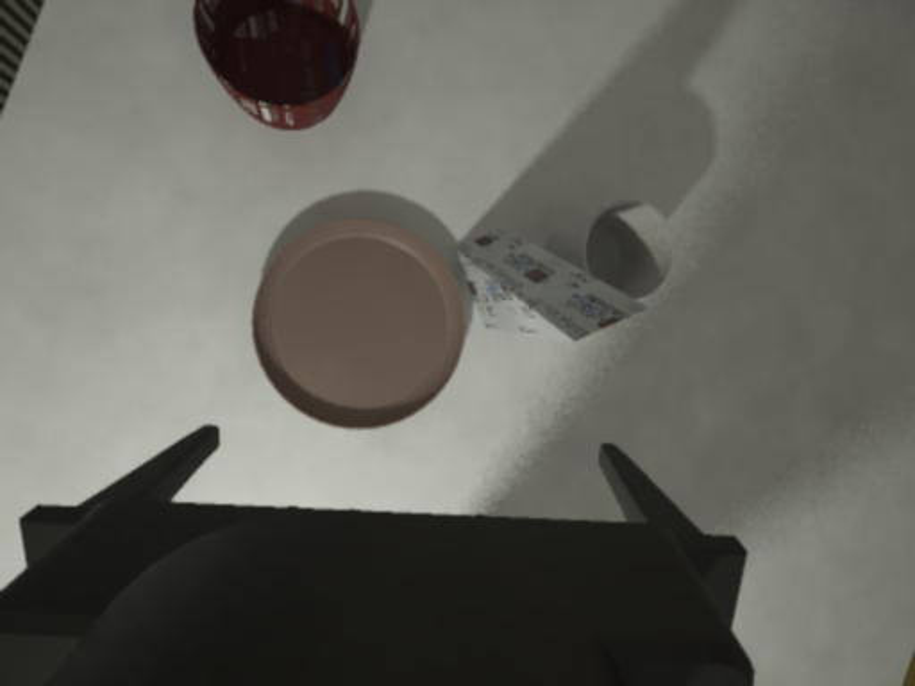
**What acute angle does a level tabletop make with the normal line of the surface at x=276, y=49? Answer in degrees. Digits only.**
90

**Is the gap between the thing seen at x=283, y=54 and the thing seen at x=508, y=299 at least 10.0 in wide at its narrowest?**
no

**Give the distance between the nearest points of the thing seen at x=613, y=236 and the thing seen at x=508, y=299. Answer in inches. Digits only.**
0.7

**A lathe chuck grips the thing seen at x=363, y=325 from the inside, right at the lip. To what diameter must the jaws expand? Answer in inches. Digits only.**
6.3

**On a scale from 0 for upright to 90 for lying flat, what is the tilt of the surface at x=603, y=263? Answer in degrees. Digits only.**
90

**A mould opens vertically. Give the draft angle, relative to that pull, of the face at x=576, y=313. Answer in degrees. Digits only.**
22

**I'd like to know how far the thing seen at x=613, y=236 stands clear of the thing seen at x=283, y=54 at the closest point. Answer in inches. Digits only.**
7.6

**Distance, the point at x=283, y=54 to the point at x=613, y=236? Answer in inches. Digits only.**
12.0

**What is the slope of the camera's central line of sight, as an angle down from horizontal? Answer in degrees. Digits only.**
77

